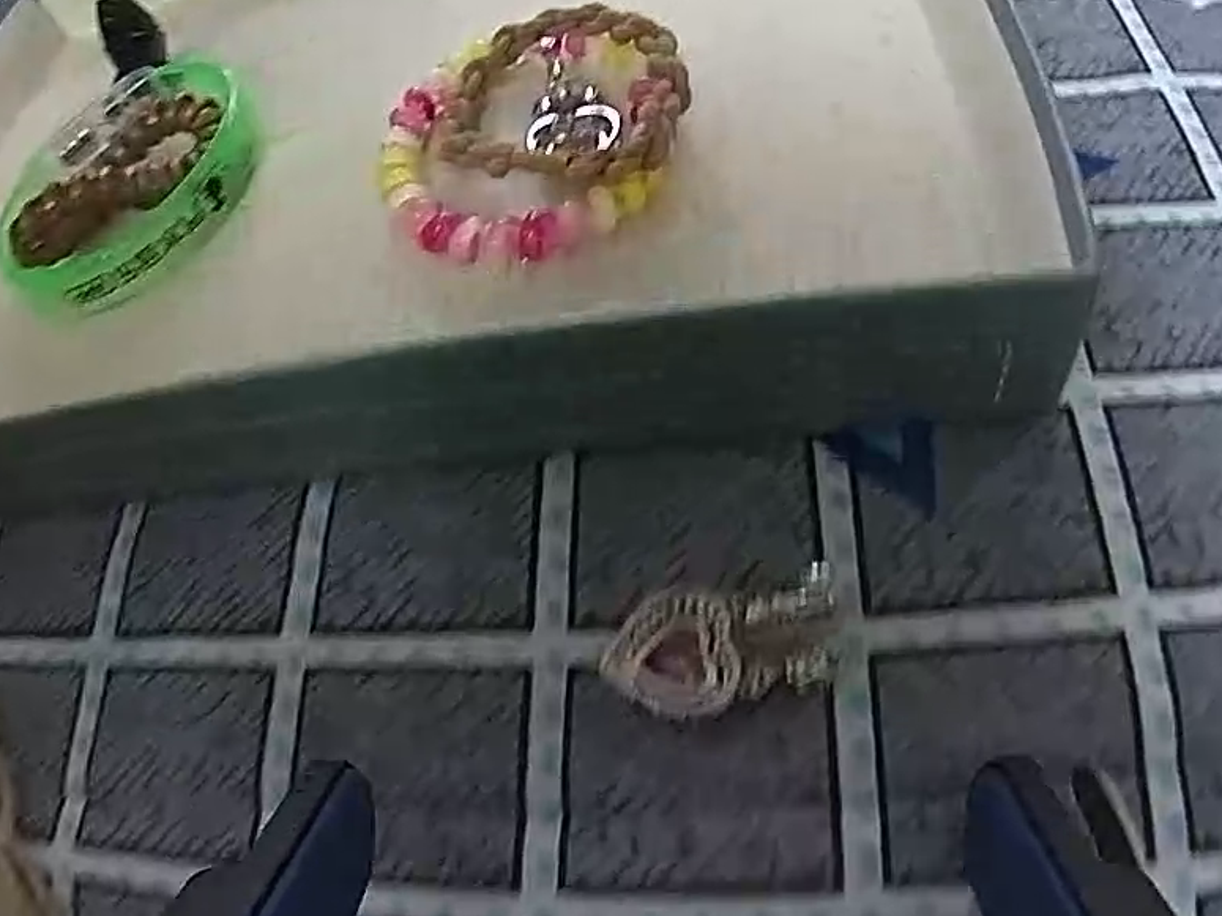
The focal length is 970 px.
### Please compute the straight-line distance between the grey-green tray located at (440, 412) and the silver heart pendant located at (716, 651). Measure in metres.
0.053

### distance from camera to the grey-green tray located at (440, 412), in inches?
5.5

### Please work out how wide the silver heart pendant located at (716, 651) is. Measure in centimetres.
1.7

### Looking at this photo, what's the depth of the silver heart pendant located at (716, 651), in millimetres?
134

